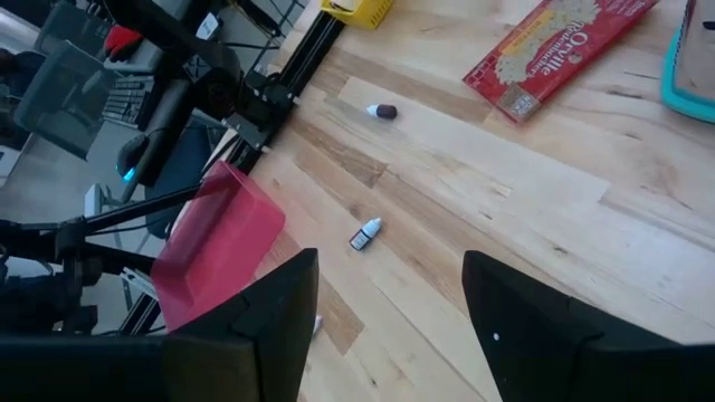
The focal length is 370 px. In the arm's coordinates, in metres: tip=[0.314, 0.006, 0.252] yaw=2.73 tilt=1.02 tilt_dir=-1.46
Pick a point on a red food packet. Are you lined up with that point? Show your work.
Red food packet: at (570, 29)
Going straight down, the gripper lands at: (575, 342)
Gap right in the image ≈ 0.070 m
Gap up in the image ≈ 0.299 m
Image right, in the arm's axes = (cos(yaw), sin(yaw)) = (cos(2.73), sin(2.73)) = (-0.916, 0.400)
Image up, in the arm's axes = (-sin(yaw), cos(yaw)) = (-0.400, -0.916)
Move = gap right × image right + gap up × image up = 0.070 × (-0.916, 0.400) + 0.299 × (-0.400, -0.916) = (-0.184, -0.246) m
New position = tip + move = (0.314, 0.006) + (-0.184, -0.246) = (0.130, -0.240) m
Distance to move = √((-0.184)² + (-0.246)²) = 0.307 m
Lined up (within 0.02 m)? 0.307 ≥ 0.02, so no
